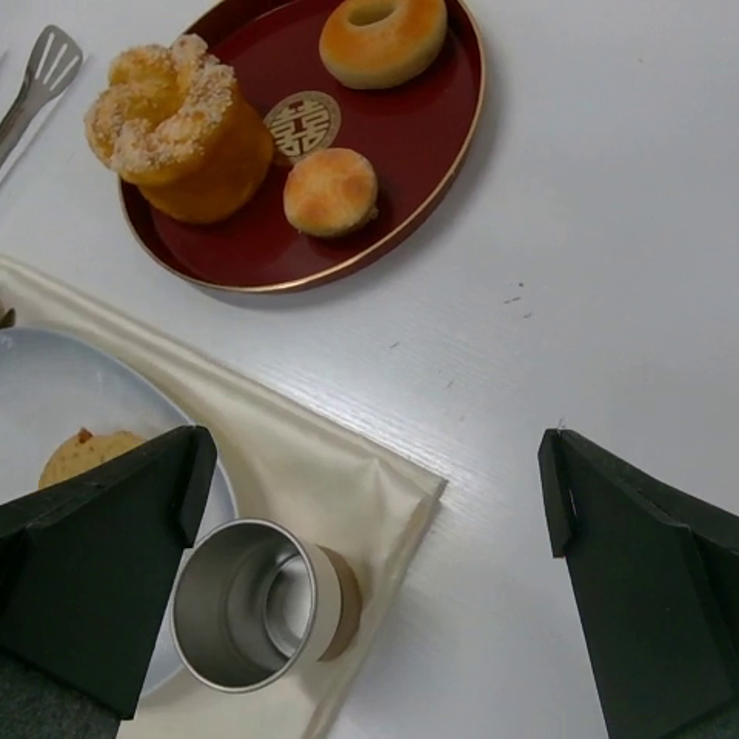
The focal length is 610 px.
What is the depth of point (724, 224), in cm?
35.6
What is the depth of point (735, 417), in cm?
32.1
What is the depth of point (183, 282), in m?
0.459
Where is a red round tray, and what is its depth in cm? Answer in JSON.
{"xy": [411, 130], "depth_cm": 43.6}
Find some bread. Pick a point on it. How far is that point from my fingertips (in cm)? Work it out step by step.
Where the fingertips would meet: pixel (373, 442), depth ≈ 14.9 cm
Bread: pixel (377, 45), depth ≈ 42.6 cm
Forward = object depth - fingertip depth = 42.6 - 14.9 = 27.7 cm
Right of the fingertips ≈ -0.8 cm
Down from the fingertips ≈ -24.6 cm
Straight-line distance = √(forward² + right² + down²) = √(27.7² + (-0.8)² + (-24.6)²) = 37.1 cm
